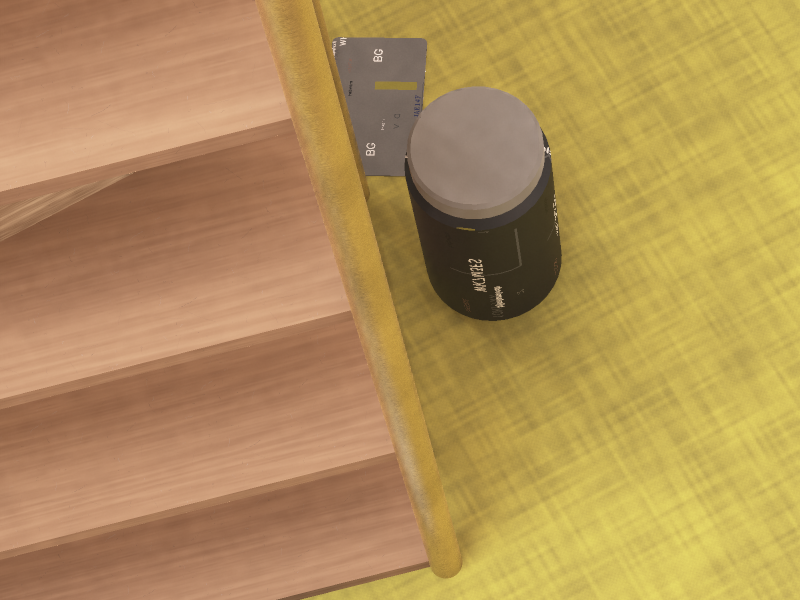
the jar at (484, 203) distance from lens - 4.1 ft.
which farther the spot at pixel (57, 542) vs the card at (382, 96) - The card at (382, 96).
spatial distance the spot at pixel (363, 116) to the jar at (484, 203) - 0.7 ft.
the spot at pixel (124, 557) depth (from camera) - 4.4 ft.
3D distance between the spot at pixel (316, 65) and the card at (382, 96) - 2.0 ft.
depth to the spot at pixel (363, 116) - 4.7 ft.
